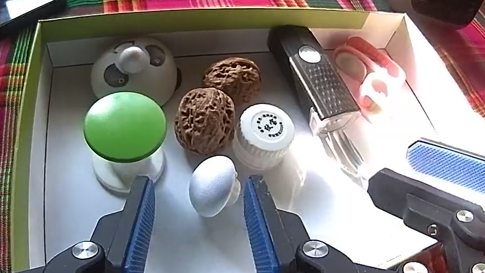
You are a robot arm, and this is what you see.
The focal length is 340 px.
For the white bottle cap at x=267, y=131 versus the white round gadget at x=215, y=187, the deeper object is the white bottle cap.
